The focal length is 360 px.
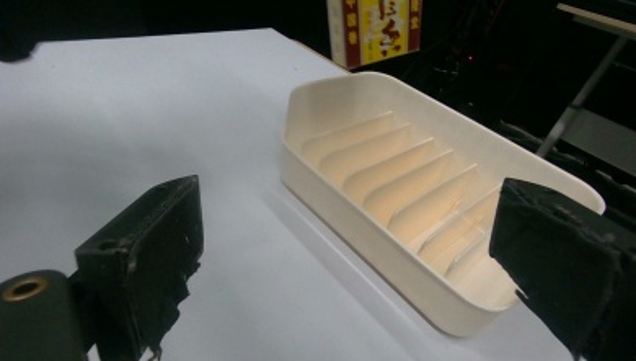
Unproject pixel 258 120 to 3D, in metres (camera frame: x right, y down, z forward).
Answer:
(-0.073, -0.074, 0.434)

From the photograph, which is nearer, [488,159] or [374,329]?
[374,329]

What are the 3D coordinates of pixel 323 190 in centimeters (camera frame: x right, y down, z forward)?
(0.5, 0.8, 29.1)

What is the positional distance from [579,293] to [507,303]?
0.566 ft

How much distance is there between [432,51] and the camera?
1667 mm

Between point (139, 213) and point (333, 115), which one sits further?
point (333, 115)

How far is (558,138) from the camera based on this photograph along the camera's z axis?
1.54 m

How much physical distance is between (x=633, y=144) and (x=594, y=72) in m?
0.32

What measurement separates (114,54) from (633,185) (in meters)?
2.22

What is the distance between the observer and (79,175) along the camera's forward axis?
0.31m

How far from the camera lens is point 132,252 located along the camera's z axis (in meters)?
0.06

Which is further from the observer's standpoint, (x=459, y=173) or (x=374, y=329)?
(x=459, y=173)

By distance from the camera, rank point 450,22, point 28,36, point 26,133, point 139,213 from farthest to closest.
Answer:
point 450,22 > point 26,133 > point 28,36 > point 139,213

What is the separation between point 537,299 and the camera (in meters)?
0.08

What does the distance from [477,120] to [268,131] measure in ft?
6.50

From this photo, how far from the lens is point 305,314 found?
0.807ft

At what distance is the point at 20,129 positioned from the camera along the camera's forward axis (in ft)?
1.11

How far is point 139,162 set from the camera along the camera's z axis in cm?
33.3

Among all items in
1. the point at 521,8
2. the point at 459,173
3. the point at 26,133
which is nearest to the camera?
the point at 459,173

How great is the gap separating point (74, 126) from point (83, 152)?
0.05 meters

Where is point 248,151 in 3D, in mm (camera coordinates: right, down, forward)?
(-75, -32, 381)

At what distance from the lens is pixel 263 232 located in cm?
29.6

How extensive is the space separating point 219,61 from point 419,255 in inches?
17.67
